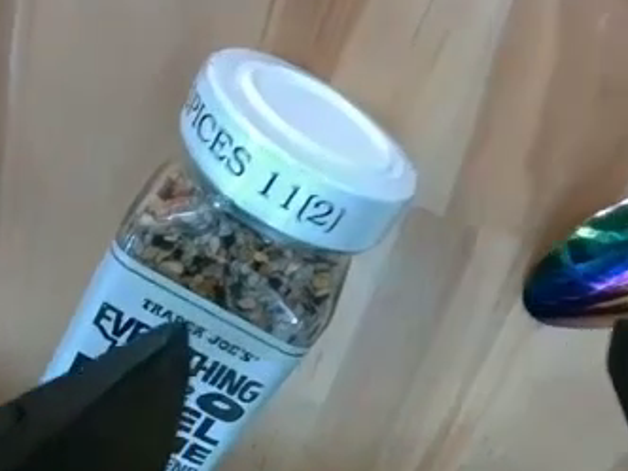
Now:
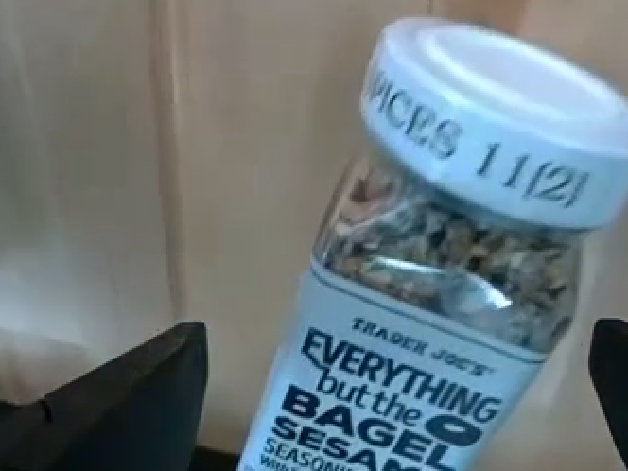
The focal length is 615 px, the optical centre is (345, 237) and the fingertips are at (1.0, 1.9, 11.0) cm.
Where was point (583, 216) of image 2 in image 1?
[340, 242]
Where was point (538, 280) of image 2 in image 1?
[306, 288]
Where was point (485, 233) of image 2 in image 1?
[268, 243]
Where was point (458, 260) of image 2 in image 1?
[243, 261]
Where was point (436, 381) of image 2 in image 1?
[209, 362]
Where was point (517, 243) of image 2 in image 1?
[293, 254]
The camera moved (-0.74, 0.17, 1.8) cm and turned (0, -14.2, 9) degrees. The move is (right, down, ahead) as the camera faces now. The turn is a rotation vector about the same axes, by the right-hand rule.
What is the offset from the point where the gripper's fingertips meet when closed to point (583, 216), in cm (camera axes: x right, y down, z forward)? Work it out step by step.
Same point in image 1: (340, 242)
Lens distortion: small
With the camera's turn undone = (340, 242) rotated by (0, 14.2, -9) degrees = (496, 231)
Parallax in x = 496 - 583 = -87 px
Pixels from centre = 496 - 345 = 151 px
Depth = (focal length × move right - pixels from centre × move ahead) / parallax = (615 × (-0.74) - 151 × 1.8) / (-87) = (-455.1 - 271.8) / (-87) = -726.9 / (-87) = 8.4 cm
Right of the camera = (x - centre x) × depth / focal length = (583 - 345) × 8.4 / 615 = 3.3 cm
Down from the camera = (y - centre y) × depth / focal length = (216 - 237) × 8.4 / 615 = -0.3 cm
From the fingertips = (right, down, depth) - fingertips = (3.3, -0.3, 8.4) - (1.0, 1.9, 11.0) = (2.3, -2.2, -2.6) cm
Between the fingers? no
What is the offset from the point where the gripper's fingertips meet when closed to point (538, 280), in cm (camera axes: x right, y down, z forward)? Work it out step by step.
Same point in image 1: (306, 288)
Lens distortion: small
With the camera's turn undone = (306, 288) rotated by (0, 14.2, -9) degrees = (468, 282)
Parallax in x = 468 - 538 = -70 px
Pixels from centre = 468 - 345 = 123 px
Depth = (focal length × move right - pixels from centre × move ahead) / parallax = (615 × (-0.74) - 123 × 1.8) / (-70) = (-455.1 - 221.4) / (-70) = -676.5 / (-70) = 9.7 cm
Right of the camera = (x - centre x) × depth / focal length = (538 - 345) × 9.7 / 615 = 3.0 cm
Down from the camera = (y - centre y) × depth / focal length = (280 - 237) × 9.7 / 615 = 0.7 cm
From the fingertips = (right, down, depth) - fingertips = (3.0, 0.7, 9.7) - (1.0, 1.9, 11.0) = (2.0, -1.2, -1.3) cm
Between the fingers? maybe
